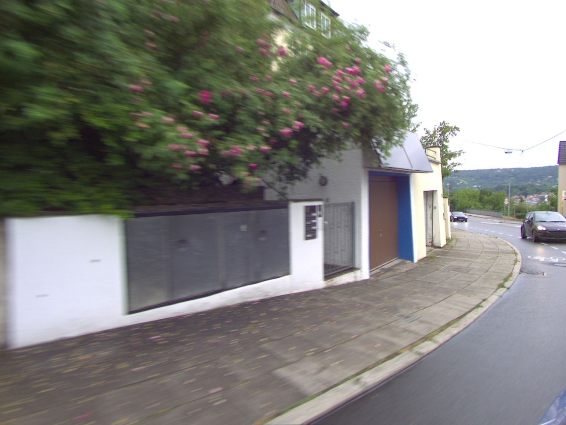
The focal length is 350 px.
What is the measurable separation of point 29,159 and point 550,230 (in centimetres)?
1936

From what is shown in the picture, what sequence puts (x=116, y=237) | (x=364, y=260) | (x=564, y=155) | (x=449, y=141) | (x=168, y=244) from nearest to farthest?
(x=116, y=237)
(x=168, y=244)
(x=364, y=260)
(x=449, y=141)
(x=564, y=155)

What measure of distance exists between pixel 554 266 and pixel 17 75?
11575 millimetres

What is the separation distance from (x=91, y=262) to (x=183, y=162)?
1513 millimetres

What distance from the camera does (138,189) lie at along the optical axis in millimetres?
4484

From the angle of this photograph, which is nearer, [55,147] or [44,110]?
[44,110]

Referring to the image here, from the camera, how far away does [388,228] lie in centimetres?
902

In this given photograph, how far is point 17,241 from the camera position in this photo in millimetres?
3503

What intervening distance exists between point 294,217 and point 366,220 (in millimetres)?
2179

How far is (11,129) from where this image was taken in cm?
327

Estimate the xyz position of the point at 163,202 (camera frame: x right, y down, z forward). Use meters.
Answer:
(-1.55, -0.13, 4.67)

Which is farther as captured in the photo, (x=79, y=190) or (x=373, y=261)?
(x=373, y=261)

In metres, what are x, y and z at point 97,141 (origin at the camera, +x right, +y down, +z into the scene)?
(-2.13, -0.79, 4.14)

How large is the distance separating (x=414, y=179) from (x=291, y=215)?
537 centimetres

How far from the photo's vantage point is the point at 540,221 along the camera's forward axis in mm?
16572

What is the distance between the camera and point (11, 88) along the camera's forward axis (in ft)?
9.77

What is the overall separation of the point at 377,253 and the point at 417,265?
136 centimetres

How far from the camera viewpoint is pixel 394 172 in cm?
851

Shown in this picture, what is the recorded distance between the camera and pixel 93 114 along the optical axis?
3.36m

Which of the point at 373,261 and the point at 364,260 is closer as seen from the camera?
the point at 364,260

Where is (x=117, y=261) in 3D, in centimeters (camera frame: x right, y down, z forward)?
(-188, 54, 411)

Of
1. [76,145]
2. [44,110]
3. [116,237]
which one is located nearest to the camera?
[44,110]

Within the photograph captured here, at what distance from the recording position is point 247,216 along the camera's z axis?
205 inches
